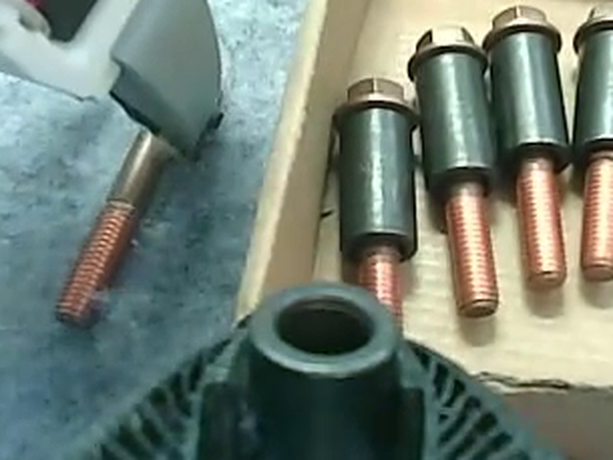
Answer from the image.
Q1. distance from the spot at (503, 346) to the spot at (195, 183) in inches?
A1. 3.3 in

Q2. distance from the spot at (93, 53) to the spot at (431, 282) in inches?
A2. 3.7 in

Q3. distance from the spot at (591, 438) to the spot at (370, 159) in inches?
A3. 3.0 in

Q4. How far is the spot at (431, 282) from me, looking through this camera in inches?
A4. 8.3 in

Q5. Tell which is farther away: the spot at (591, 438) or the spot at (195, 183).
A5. The spot at (195, 183)

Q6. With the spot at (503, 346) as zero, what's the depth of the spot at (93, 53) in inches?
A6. -1.6 in

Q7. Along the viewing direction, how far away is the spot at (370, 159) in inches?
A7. 8.2 in

